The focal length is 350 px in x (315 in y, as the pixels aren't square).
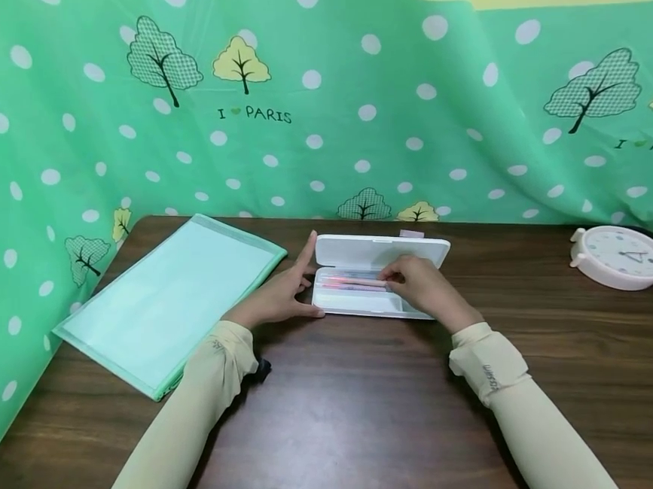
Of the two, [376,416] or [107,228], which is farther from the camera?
[107,228]

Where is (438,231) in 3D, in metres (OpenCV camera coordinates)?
(0.223, -0.028, 0.711)

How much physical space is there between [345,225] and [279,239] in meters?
0.135

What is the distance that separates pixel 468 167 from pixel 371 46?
0.862 feet

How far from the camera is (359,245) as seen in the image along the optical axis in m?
0.574

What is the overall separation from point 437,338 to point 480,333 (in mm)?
119

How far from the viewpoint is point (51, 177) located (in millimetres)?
493

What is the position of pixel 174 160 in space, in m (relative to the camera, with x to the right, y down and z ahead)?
(-0.269, -0.165, 0.607)

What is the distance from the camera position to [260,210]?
27.76 inches

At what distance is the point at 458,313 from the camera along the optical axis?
1.424ft

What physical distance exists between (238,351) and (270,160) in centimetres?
35.0

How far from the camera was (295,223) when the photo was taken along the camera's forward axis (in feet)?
2.356

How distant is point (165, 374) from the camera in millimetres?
480

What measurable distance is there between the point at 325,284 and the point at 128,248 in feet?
1.297

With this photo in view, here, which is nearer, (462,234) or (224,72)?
(224,72)

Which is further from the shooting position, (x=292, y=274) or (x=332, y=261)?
(x=332, y=261)

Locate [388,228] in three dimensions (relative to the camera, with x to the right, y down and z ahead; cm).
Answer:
(11.9, -3.5, 68.9)

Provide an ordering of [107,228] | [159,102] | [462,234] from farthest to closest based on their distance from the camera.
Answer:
1. [462,234]
2. [107,228]
3. [159,102]

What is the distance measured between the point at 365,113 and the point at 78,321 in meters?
0.576

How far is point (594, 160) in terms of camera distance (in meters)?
0.568

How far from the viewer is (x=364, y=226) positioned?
0.695 meters

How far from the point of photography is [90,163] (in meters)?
0.556

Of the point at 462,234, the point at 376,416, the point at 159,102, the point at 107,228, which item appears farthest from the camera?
the point at 462,234
